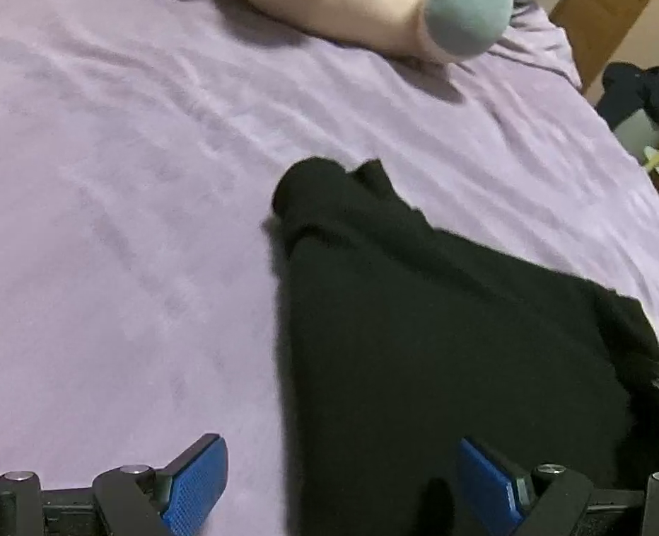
Operator: Which one is farther, camera-wise: the spot at pixel (449, 170) or the spot at pixel (393, 510)?
Robot: The spot at pixel (449, 170).
Operator: From this vantage point, how far off is the spot at pixel (417, 163)? No need to be exact.
Robot: About 39 centimeters.
Operator: Calculate the distance from the spot at pixel (515, 116) to the spot at pixel (455, 512). No need to be exact.
Robot: About 51 centimeters.
